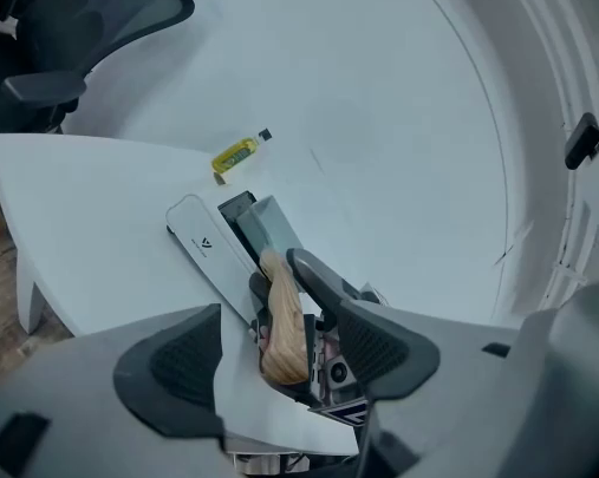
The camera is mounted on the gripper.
Please compute the straight-line distance between the yellow bottle at pixel x=236, y=156 and point x=376, y=106.
A: 286 millimeters
B: 72 millimeters
C: 144 millimeters
D: 569 millimeters
D
Point x=303, y=56 from point x=438, y=287, distance?
A: 935 millimeters
B: 1386 millimeters
B
Distance, point x=178, y=188 to point x=358, y=59?
A: 1306 millimeters
B: 790 millimeters
C: 478 millimeters
B
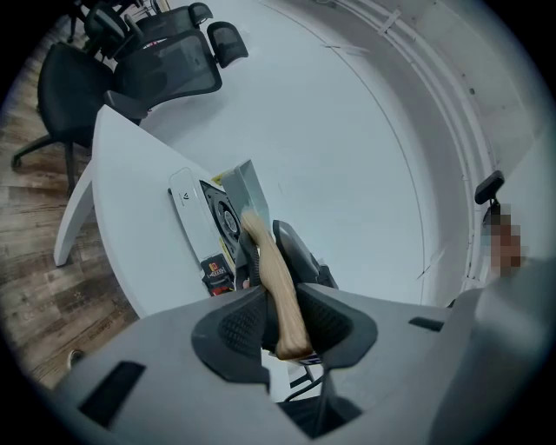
Please compute the straight-line distance between point x=169, y=282 and the wooden handle at pixel x=276, y=282.
A: 55 millimeters
B: 139 millimeters
C: 88 millimeters
D: 221 millimeters
D
Point x=367, y=120 from point x=351, y=236, distance?
A: 952 millimeters
B: 457 millimeters
C: 1985 millimeters
D: 4138 millimeters
A
Distance, point x=256, y=131 to point x=347, y=116?
A: 1472 millimeters
B: 696 millimeters
B
